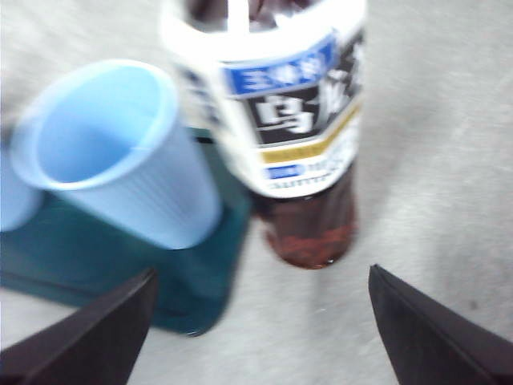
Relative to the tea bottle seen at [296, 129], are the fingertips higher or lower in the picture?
lower
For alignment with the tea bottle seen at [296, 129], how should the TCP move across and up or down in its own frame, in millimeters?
right by 10 millimeters, up by 48 millimeters
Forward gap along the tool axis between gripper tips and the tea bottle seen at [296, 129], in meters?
0.016 meters
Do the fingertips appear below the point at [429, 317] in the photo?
no
